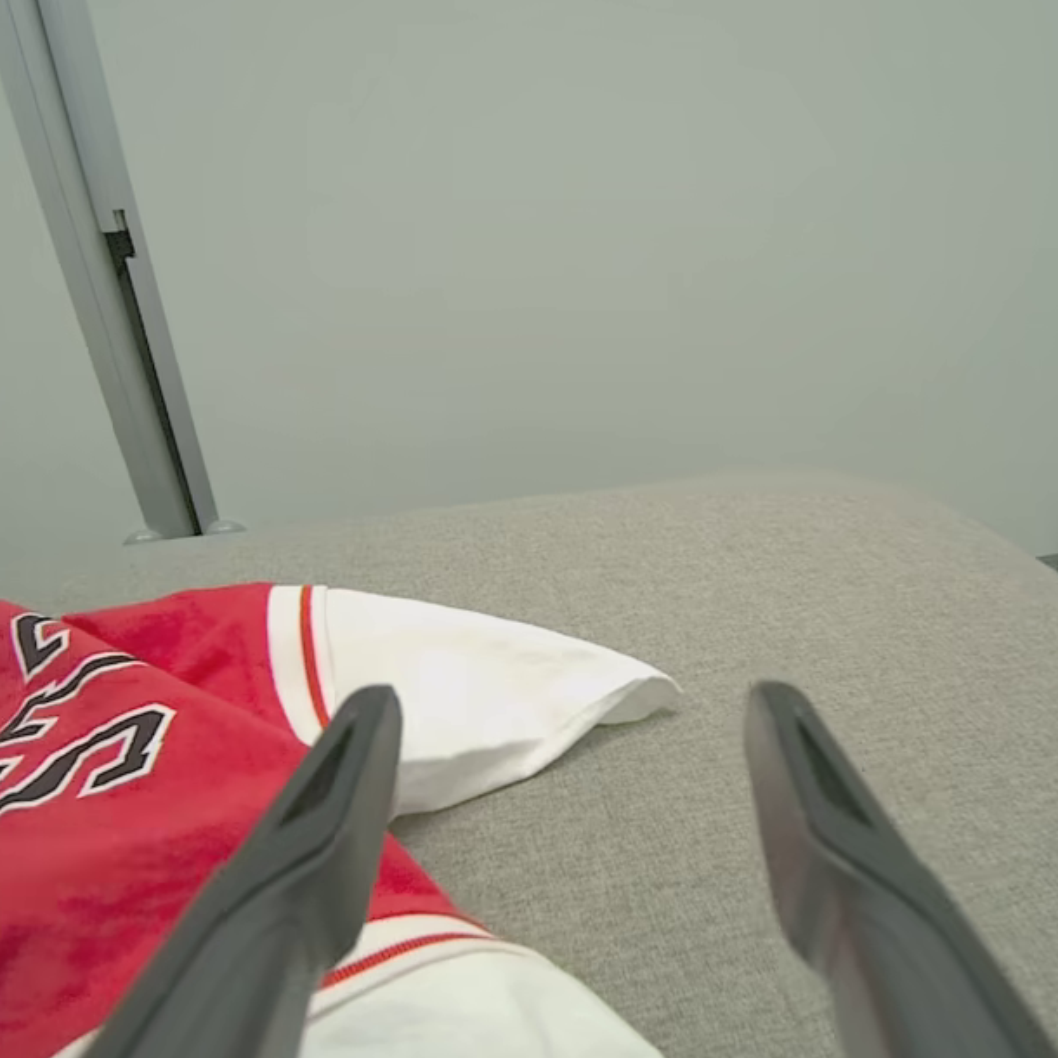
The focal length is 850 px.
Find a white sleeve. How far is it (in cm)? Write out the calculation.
Location: (507, 687)
Edges: (442, 807), (481, 615)
Size in the image = sqrt((481 - 442)**2 + (807 - 615)**2) = 196 px
Actual size ~ 6.7 cm
Distance = focal length * actual size / size in the image = 850 * 6.7 / 196 = 29.1 cm
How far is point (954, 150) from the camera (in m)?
0.780
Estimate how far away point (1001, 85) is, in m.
0.761
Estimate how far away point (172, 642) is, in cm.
27.2
